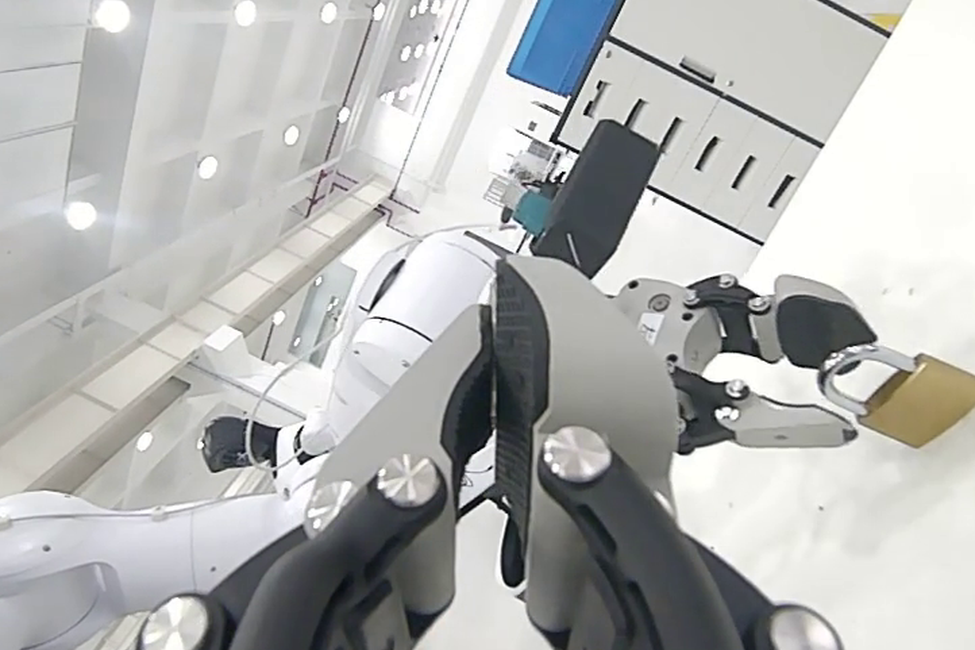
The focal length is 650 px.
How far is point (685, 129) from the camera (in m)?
2.132
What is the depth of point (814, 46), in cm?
195.2
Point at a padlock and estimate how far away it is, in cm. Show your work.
Pixel: (924, 396)
Edges: (825, 361), (962, 418)
Size in pixels = √((962 - 825)² + (418 - 361)²) = 148 px
True size ≈ 6.3 cm
Depth = focal length · true size / size in pixels = 650 · 6.3 / 148 = 27.7 cm
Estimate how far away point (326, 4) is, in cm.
542.4
